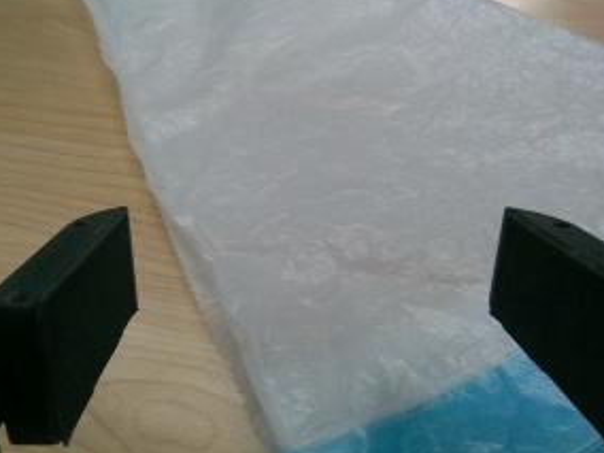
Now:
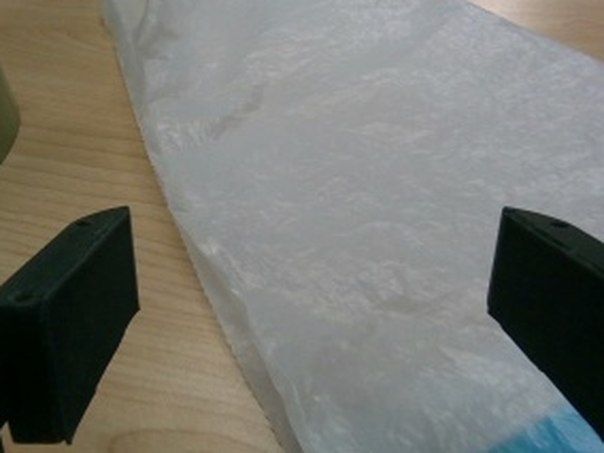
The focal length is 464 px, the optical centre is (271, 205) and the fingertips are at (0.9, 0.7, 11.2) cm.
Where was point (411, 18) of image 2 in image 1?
out of view
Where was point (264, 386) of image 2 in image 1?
[227, 339]
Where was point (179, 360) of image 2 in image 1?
[150, 317]
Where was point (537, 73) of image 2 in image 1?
[513, 47]
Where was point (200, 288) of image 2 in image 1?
[173, 251]
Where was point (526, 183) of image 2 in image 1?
[496, 152]
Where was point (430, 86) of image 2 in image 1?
[408, 61]
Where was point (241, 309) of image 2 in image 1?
[211, 271]
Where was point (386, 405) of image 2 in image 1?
[342, 354]
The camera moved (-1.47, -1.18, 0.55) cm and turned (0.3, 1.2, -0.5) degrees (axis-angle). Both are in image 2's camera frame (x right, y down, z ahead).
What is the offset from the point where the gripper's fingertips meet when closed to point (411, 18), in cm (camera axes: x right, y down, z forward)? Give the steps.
Match in image 1: out of view, so can't triangulate
Estimated depth ≈ 29.2 cm
Right of the camera ≈ 8.9 cm
Down from the camera ≈ -11.9 cm
Offset = (right, down, depth) - fingertips = (8.9, -11.9, 29.2) - (0.9, 0.7, 11.2) = (8.0, -12.6, 18.0) cm
Would closing now pinch that exact spot? no
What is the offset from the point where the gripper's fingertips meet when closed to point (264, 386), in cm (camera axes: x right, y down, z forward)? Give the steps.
Match in image 1: (227, 339)
Lens distortion: small
With the camera's turn undone = (227, 339) rotated by (-0.3, -1.2, 0.5) degrees = (216, 342)
Shift in x = 216 - 264 = -48 px
Pixels from centre = 216 - 271 = -55 px
Depth = (focal length × move right - pixels from centre × move ahead) / shift = (464 × (-1.47) - (-55) × 0.55) / (-48) = (-682.08 - (-30.25)) / (-48) = -651.83 / (-48) = 13.6 cm
Right of the camera = (x - centre x) × depth / focal length = (264 - 271) × 13.6 / 464 = -0.2 cm
Down from the camera = (y - centre y) × depth / focal length = (386 - 205) × 13.6 / 464 = 5.3 cm
Offset = (right, down, depth) - fingertips = (-0.2, 5.3, 13.6) - (0.9, 0.7, 11.2) = (-1.1, 4.6, 2.4) cm
Would closing now pinch that exact spot? no
